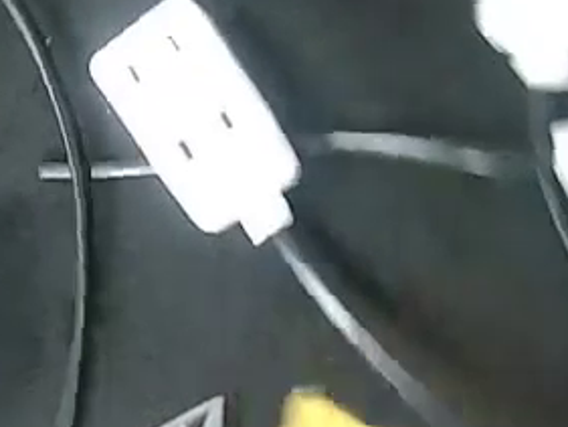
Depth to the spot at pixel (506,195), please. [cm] 22.2 centimetres
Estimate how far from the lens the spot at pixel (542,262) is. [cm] 22.1 centimetres
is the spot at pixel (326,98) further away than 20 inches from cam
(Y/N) N
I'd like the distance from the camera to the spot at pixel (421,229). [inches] 8.9 inches
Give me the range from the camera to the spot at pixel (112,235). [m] 0.235 metres
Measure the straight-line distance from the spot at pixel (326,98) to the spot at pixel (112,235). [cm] 6.4 centimetres
